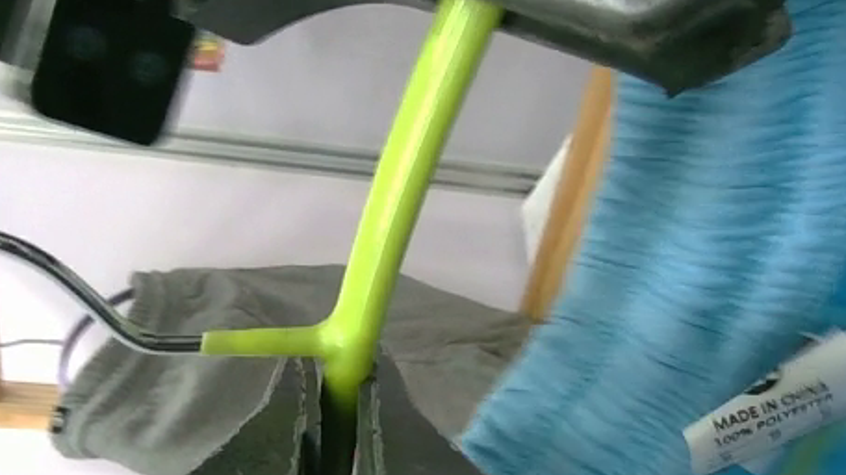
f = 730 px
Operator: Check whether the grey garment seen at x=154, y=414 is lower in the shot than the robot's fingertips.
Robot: yes
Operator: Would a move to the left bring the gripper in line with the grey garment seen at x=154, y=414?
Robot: yes
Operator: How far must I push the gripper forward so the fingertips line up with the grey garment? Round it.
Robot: 15 cm
